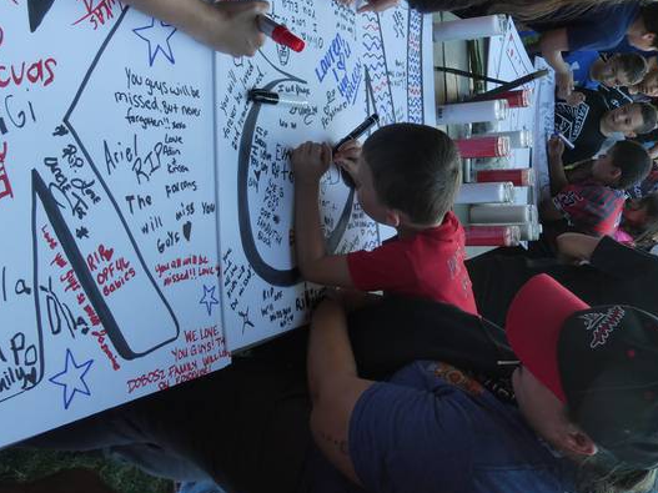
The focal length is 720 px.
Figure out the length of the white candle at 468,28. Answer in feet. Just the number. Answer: 0.5
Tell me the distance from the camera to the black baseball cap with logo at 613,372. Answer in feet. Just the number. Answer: 2.7
